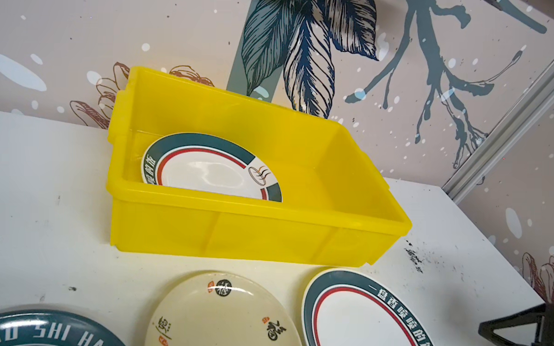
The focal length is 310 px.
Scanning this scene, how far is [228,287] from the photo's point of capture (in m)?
0.332

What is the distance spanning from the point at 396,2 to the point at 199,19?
31.3 centimetres

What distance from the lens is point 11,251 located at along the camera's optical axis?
0.901ft

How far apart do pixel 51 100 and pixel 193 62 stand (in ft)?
0.678

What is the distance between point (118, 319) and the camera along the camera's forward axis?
0.270 metres

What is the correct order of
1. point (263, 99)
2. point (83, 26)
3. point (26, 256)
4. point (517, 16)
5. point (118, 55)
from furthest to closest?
point (517, 16) > point (263, 99) > point (118, 55) > point (83, 26) > point (26, 256)

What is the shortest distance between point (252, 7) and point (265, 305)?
37.8cm

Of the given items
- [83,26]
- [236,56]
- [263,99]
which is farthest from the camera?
[263,99]

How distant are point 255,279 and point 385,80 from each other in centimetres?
43.5

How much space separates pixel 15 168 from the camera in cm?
34.4

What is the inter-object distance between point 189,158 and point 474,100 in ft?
2.011

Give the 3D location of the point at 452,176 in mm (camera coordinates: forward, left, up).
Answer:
(842, -452, -13)

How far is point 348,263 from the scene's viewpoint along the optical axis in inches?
17.37

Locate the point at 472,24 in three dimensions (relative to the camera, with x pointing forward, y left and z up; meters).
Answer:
(0.592, -0.342, 0.243)

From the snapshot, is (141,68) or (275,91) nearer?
(141,68)

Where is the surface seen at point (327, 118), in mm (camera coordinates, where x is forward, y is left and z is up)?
(618, -94, 95)

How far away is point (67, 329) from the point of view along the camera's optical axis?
23.4 cm

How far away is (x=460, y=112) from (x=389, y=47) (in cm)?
26.1

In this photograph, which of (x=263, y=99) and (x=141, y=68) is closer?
(x=141, y=68)

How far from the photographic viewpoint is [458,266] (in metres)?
0.576

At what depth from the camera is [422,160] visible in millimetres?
773

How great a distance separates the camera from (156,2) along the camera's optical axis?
41.6 centimetres

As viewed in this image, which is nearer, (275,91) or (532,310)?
(532,310)
